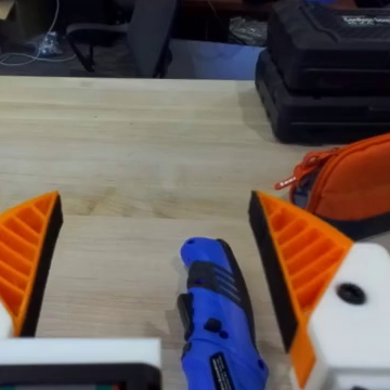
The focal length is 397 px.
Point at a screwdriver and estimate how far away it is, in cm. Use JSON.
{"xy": [216, 314], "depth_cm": 27.6}
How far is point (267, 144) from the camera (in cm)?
49.7
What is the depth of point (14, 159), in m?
0.476
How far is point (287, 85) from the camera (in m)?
0.467
